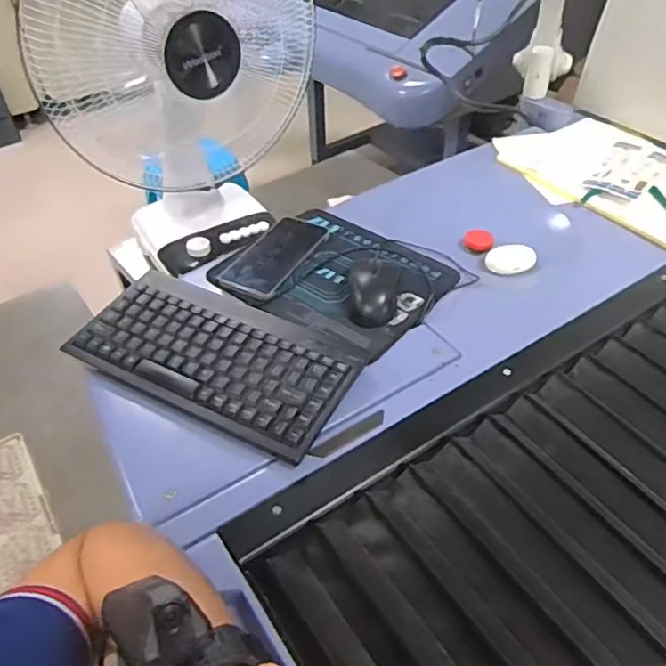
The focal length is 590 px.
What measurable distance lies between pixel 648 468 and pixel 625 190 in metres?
0.445

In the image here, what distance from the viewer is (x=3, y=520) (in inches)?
31.35

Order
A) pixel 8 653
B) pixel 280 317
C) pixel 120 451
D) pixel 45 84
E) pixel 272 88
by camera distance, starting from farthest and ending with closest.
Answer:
pixel 272 88, pixel 45 84, pixel 280 317, pixel 120 451, pixel 8 653

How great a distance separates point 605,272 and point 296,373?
0.431m

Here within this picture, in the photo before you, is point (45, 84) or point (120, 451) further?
point (45, 84)

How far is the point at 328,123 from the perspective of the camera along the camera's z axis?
2.563 metres

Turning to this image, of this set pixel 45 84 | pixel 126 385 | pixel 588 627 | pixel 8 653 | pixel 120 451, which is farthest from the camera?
pixel 45 84

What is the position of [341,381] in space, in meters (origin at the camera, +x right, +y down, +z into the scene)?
(0.008, 0.048, 0.580)

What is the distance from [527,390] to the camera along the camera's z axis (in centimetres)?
60.6

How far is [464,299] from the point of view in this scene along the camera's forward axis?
0.702 m

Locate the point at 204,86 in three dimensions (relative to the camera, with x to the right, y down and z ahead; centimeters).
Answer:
(-20.5, -39.2, 93.5)

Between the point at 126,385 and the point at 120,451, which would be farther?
the point at 126,385

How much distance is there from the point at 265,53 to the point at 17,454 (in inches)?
30.71

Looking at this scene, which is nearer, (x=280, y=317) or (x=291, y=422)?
(x=291, y=422)

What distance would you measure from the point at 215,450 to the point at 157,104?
773 mm

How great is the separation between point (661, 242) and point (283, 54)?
0.705m

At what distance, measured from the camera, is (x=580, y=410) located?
0.596 metres

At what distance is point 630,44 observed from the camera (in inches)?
37.71

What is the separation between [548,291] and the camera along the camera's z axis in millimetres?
724

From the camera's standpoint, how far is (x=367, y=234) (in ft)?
2.609

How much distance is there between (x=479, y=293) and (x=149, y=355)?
0.391m

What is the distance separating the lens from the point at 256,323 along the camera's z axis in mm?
637

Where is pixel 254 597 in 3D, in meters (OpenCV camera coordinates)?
(-0.060, 0.202, 0.448)
